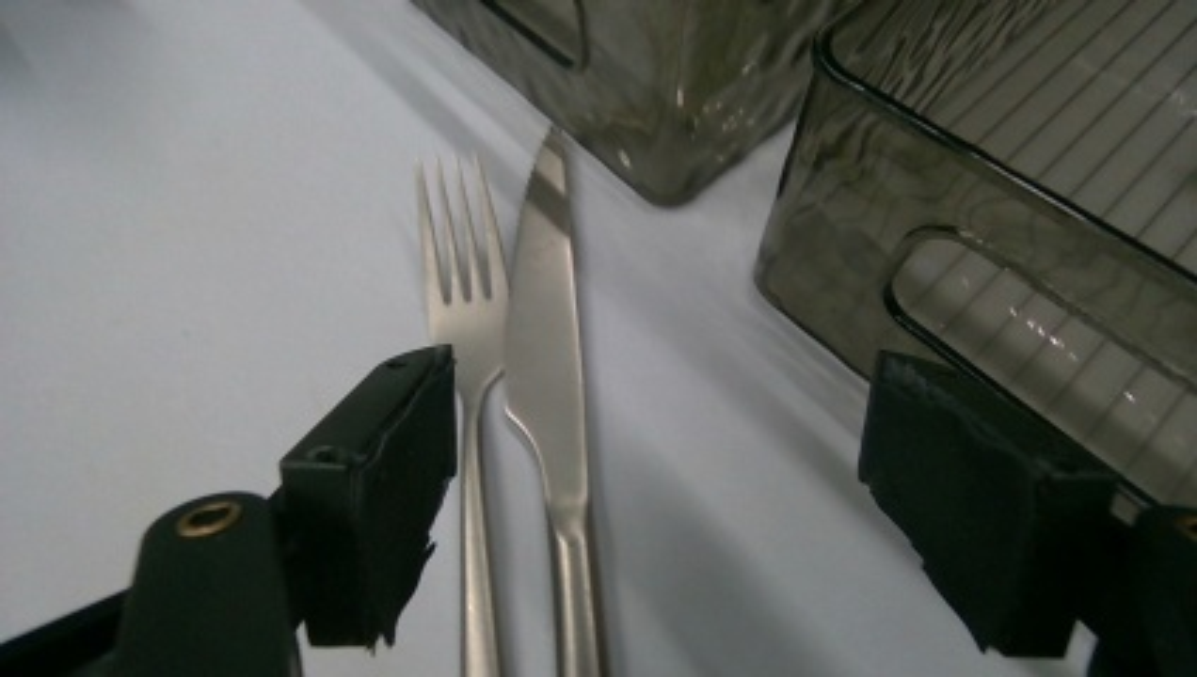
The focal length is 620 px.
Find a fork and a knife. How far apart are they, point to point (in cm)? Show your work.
Fork: pixel (467, 306), depth ~ 17.6 cm
Knife: pixel (543, 359), depth ~ 16.6 cm
Offset in the image plane ~ 2.7 cm
Depth offset = 17.6 - 16.6 = 1.0 cm
Straight-line distance = sqrt(offset in the image plane**2 + depth offset**2) = sqrt(2.7**2 + 1.0**2) = 2.9 cm
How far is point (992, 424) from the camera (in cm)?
7.2
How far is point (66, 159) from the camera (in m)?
0.212
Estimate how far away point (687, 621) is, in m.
0.137
